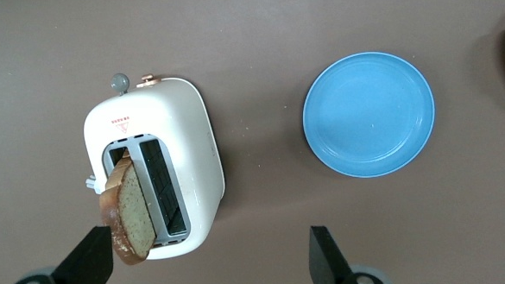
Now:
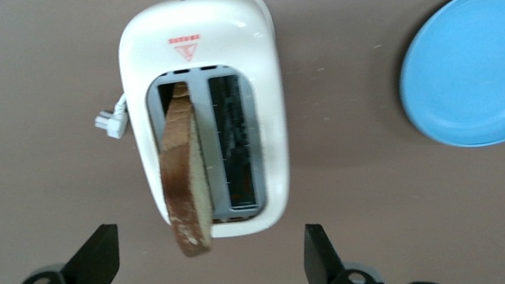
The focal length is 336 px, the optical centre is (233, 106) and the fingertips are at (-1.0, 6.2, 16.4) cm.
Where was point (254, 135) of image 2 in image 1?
[174, 178]
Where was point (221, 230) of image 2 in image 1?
[162, 251]
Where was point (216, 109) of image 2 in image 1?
[148, 162]
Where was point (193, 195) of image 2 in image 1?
[123, 217]
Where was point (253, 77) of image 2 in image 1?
[166, 140]
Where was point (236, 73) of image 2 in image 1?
[156, 138]
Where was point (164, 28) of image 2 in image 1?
[108, 114]
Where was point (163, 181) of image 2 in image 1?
[101, 208]
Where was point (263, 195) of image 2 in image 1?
[188, 222]
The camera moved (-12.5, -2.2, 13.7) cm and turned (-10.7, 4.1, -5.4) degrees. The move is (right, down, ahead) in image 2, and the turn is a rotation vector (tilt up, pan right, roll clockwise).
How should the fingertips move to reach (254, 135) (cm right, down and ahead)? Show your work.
Match in image 1: (174, 178)
Lens distortion: small
Corrected for the turn = (174, 178) rotated by (10.7, -4.1, 5.4) degrees = (147, 108)
Shift in x = 147 − 254 = -107 px
Pixels from centre = 147 − 233 = -86 px
Depth = (focal length × move right − pixels from centre × move ahead) / shift = (336 × (-12.5) − (-86) × 13.7) / (-107) = (-4200 − (-1178.2)) / (-107) = -3021.8 / (-107) = 28.2 cm
Right of the camera = (x − centre x) × depth / focal length = (254 − 233) × 28.2 / 336 = 1.8 cm
Down from the camera = (y − centre y) × depth / focal length = (135 − 106) × 28.2 / 336 = 2.4 cm
From the fingertips = (right, down, depth) − fingertips = (1.8, 2.4, 28.2) − (-1.0, 6.2, 16.4) = (2.8, -3.8, 11.8) cm
If I closed now, would that point be between the fingertips? no
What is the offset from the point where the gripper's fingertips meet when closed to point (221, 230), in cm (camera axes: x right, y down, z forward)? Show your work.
Match in image 1: (162, 251)
Lens distortion: small
Corrected for the turn = (162, 251) rotated by (10.7, -4.1, 5.4) degrees = (131, 175)
Shift in x = 131 − 221 = -90 px
Pixels from centre = 131 − 233 = -102 px
Depth = (focal length × move right − pixels from centre × move ahead) / shift = (336 × (-12.5) − (-102) × 13.7) / (-90) = (-4200 − (-1397.4)) / (-90) = -2802.6 / (-90) = 31.1 cm
Right of the camera = (x − centre x) × depth / focal length = (221 − 233) × 31.1 / 336 = -1.1 cm
Down from the camera = (y − centre y) × depth / focal length = (230 − 106) × 31.1 / 336 = 11.5 cm
From the fingertips = (right, down, depth) − fingertips = (-1.1, 11.5, 31.1) − (-1.0, 6.2, 16.4) = (-0.1, 5.3, 14.7) cm
If I closed now, would that point be between the fingertips? no
